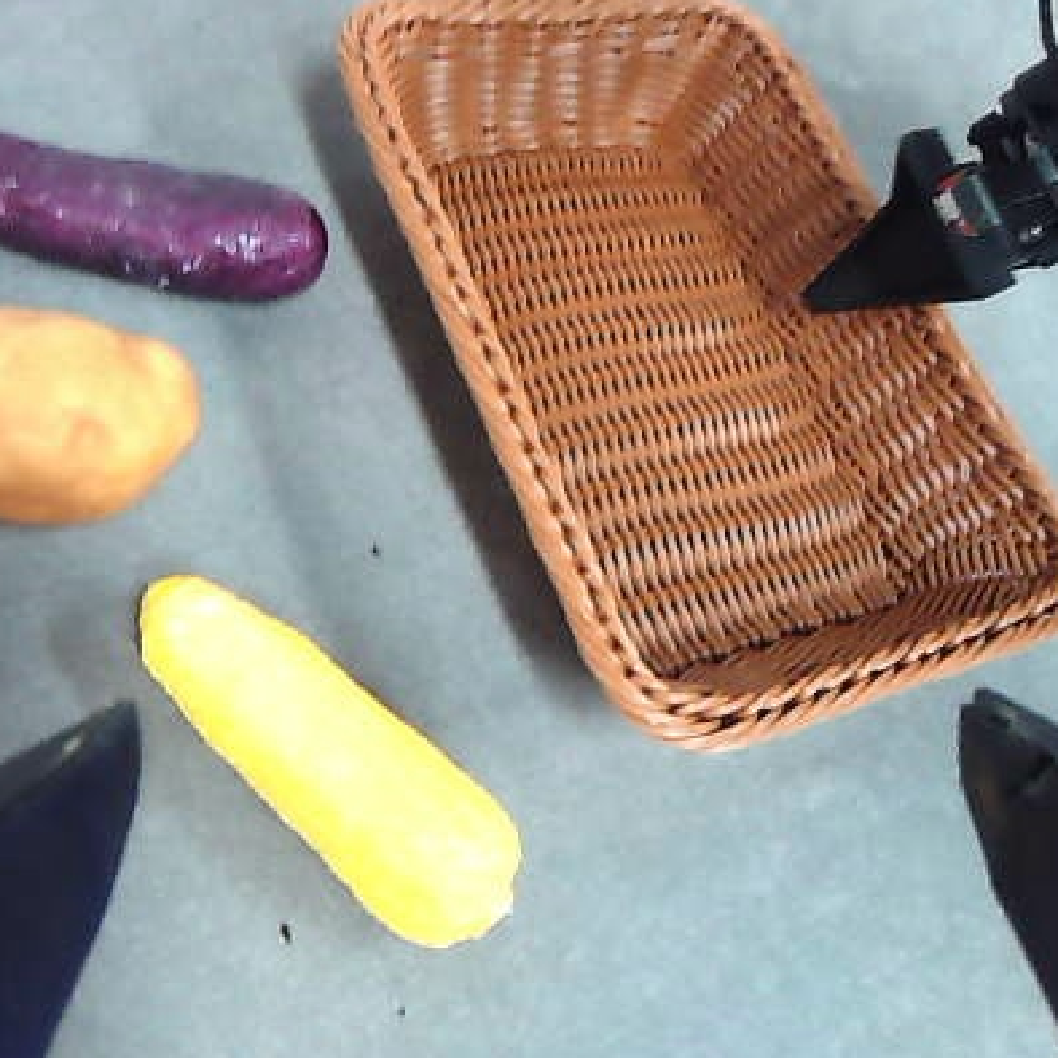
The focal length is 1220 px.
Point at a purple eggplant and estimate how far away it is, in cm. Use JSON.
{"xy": [103, 205], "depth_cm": 39.6}
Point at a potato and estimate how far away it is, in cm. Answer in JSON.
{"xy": [20, 406], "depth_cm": 32.6}
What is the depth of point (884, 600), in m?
0.46
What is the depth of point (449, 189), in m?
0.48
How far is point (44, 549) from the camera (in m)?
0.37
